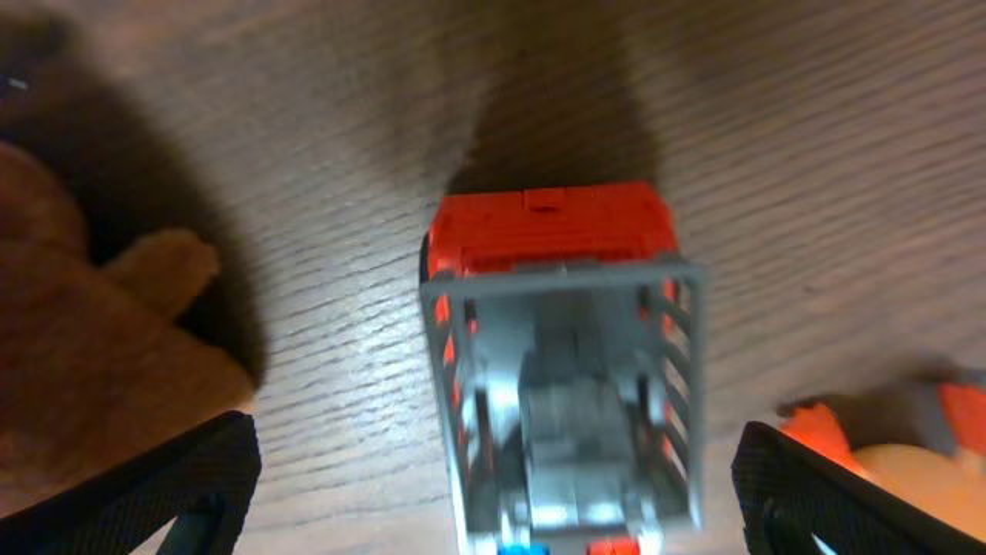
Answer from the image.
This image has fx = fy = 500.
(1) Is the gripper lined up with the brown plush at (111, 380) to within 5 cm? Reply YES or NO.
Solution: NO
